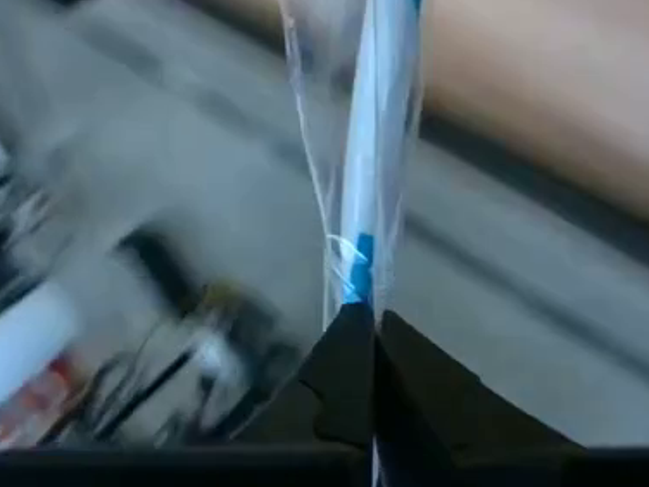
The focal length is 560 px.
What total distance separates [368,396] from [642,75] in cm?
18.2

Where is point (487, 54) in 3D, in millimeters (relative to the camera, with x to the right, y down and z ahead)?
(67, -78, 229)

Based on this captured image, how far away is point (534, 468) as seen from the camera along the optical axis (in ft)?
0.137

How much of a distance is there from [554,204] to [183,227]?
2.491 metres

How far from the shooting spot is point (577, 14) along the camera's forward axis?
0.197 metres

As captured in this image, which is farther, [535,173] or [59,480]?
[535,173]

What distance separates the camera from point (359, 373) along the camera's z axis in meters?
0.078

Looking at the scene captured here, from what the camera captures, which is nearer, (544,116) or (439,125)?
(544,116)

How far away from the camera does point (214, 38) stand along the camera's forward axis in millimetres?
318

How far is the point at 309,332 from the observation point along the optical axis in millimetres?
2475

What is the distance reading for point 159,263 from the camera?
10.327 ft

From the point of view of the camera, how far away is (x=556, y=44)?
8.22 inches

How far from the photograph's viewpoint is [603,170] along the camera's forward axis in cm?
22.9

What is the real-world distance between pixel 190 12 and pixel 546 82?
0.687ft

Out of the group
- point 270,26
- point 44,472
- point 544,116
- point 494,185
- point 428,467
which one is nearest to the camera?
point 44,472

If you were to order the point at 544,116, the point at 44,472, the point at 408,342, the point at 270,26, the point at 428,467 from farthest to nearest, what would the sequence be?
the point at 270,26 > the point at 544,116 > the point at 408,342 > the point at 428,467 > the point at 44,472

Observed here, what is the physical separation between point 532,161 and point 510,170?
1.0 cm

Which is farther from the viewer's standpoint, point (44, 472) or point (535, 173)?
point (535, 173)

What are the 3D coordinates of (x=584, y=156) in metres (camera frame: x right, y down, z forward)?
(0.107, -0.036, 0.230)

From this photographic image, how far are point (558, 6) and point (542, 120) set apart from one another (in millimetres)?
47

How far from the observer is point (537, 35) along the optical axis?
0.693 ft

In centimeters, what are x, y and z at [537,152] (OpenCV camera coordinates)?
(9.3, -3.9, 24.3)
